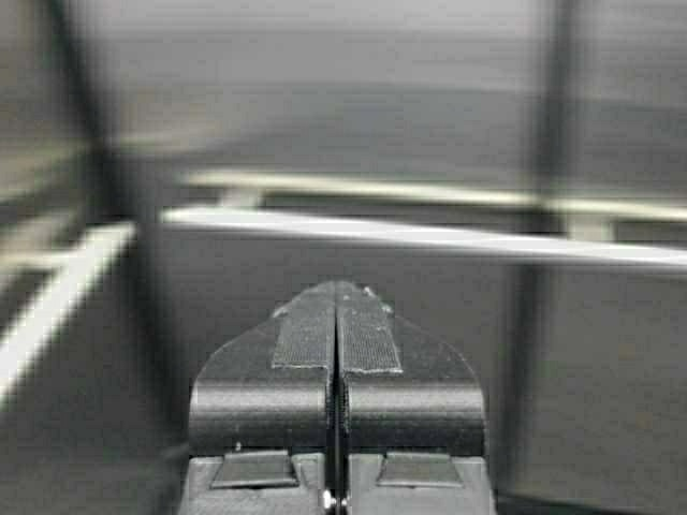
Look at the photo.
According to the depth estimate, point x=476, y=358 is 82cm from the camera.
